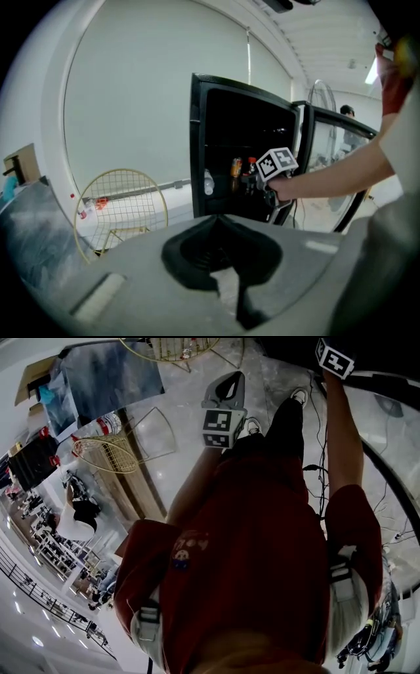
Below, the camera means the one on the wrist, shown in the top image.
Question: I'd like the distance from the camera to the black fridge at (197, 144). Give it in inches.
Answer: approx. 8.6 inches

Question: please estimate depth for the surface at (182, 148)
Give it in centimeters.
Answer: approx. 82.1 centimeters

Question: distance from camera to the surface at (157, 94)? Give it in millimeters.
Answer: approx. 571 millimeters

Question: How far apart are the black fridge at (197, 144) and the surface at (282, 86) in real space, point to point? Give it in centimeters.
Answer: approx. 234.9 centimeters

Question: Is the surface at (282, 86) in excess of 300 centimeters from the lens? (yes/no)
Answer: no

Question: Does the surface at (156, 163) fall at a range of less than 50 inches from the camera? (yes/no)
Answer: yes

